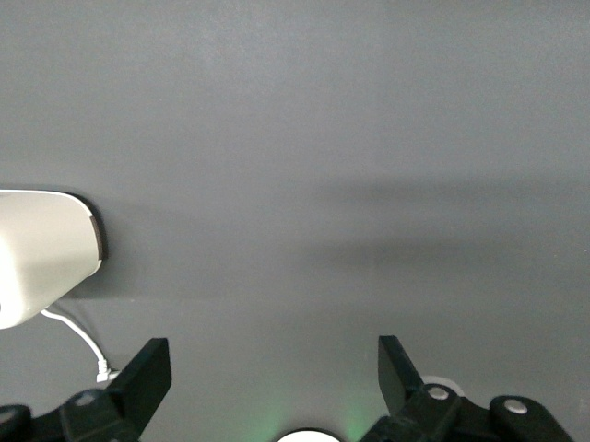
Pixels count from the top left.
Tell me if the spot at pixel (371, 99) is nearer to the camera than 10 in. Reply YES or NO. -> NO
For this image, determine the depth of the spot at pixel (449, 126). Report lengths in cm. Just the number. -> 45.6
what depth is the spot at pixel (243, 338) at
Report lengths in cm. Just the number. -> 58.4
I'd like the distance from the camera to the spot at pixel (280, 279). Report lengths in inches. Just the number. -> 21.4
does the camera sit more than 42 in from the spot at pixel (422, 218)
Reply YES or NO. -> NO
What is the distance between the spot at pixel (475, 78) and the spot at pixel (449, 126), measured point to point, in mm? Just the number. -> 62
